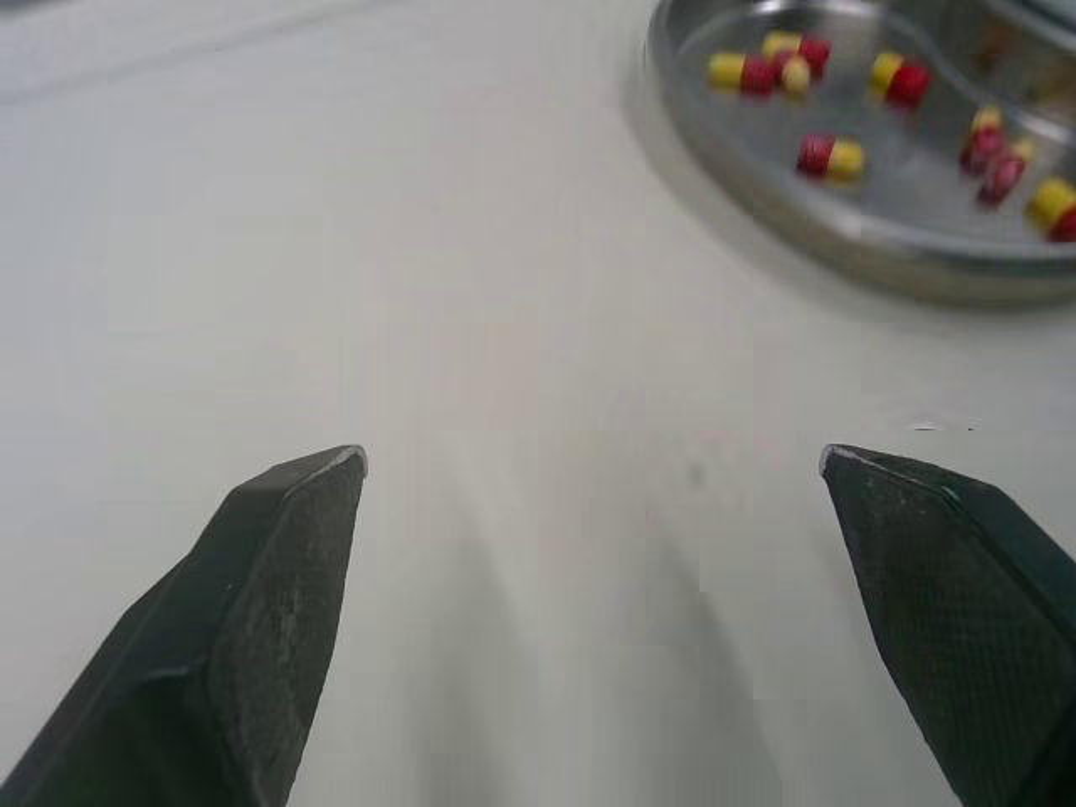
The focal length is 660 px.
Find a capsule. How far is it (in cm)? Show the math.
Position in the image: (748, 74)
Edge pixels: (710, 65), (774, 79)
Apparent size = sqrt((774 - 710)^2 + (79 - 65)^2) = 66 px
Real size ≈ 2.2 cm
Distance from the camera = focal length * real size / apparent size = 660 * 2.2 / 66 = 22.0 cm
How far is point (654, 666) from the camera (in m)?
0.123
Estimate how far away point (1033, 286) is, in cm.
16.4
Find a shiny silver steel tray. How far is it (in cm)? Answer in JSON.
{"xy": [910, 227], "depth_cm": 16.7}
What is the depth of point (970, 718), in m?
0.069
